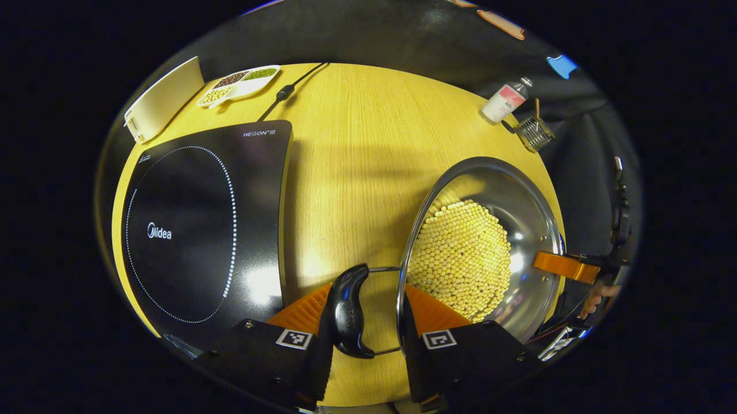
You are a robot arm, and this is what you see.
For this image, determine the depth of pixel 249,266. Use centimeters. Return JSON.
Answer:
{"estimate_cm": 8.3}
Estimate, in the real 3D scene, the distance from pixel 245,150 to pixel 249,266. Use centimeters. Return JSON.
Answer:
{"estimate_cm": 8.4}
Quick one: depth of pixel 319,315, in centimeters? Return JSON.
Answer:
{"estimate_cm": 8.5}
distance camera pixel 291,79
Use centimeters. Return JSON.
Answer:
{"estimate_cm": 17.1}
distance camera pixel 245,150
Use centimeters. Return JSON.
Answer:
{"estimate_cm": 9.7}
